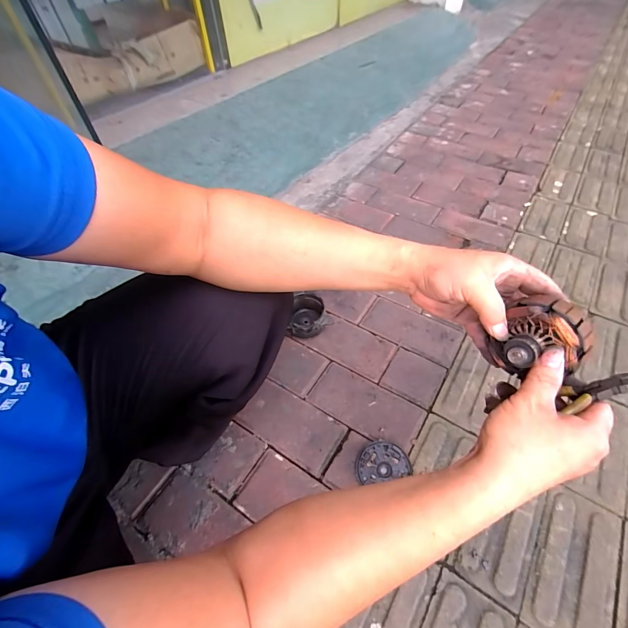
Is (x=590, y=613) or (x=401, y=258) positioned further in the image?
(x=590, y=613)

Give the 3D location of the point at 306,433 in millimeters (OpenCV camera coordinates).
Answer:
(-15, 240, 653)

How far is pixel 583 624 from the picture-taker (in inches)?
18.39

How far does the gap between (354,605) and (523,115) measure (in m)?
2.14

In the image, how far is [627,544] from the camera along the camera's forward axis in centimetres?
52.5

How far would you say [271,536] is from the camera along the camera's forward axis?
276 mm

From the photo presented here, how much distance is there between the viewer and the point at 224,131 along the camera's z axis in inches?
48.77

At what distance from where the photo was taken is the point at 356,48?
1.84 meters

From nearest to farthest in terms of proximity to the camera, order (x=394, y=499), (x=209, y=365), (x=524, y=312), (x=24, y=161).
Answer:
(x=24, y=161)
(x=394, y=499)
(x=524, y=312)
(x=209, y=365)

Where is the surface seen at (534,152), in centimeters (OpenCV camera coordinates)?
(93.0, -67.5, 142.1)

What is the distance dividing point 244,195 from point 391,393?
525 mm

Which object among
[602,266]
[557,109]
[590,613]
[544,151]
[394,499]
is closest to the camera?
[394,499]

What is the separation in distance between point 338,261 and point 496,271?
0.479 feet

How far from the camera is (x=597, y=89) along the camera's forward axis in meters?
1.96

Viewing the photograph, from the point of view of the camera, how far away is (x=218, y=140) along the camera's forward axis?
1.21 metres

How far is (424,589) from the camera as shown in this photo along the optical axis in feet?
1.63

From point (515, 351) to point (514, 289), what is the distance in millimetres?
69

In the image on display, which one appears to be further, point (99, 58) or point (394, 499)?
point (99, 58)

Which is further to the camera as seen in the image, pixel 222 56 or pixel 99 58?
pixel 222 56

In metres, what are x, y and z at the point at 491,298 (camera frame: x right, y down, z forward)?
(0.156, -0.013, 0.293)

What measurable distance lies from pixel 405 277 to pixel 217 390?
0.872ft

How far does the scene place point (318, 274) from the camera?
1.111 feet

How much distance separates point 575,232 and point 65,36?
71.02 inches
